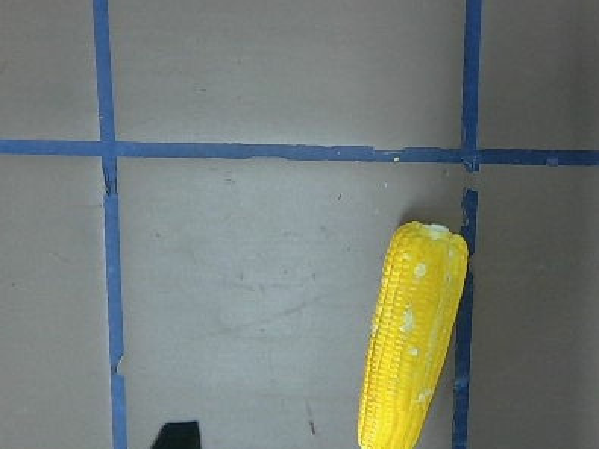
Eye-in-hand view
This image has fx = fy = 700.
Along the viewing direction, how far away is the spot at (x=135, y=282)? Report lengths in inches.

Maybe 19.8 in.

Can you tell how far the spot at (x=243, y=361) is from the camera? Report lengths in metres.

That's 0.507 m.

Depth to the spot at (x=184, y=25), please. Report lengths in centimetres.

It's roughly 45.7 cm from the lens.

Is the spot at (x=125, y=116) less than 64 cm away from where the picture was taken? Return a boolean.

true

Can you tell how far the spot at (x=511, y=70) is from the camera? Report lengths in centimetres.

Looks like 43.4 cm.

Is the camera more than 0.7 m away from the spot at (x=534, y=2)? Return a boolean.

false

